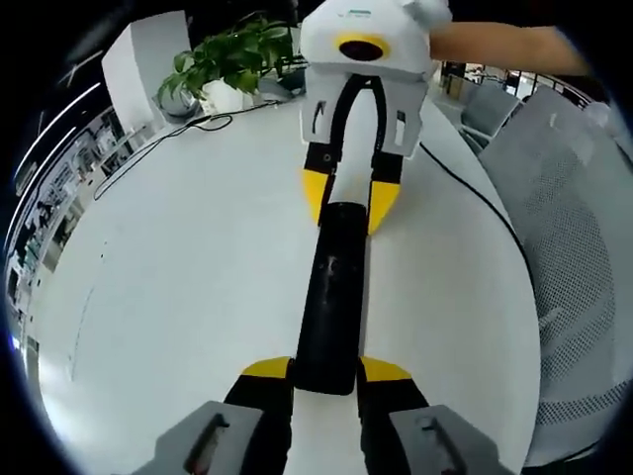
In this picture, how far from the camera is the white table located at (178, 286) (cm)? It's roughly 16.3cm from the lens.
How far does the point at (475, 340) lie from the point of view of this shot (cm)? 12.1cm.
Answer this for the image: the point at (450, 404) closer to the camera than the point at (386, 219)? Yes
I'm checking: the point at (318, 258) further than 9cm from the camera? Yes
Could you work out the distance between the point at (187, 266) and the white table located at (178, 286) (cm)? Approximately 2.3cm.
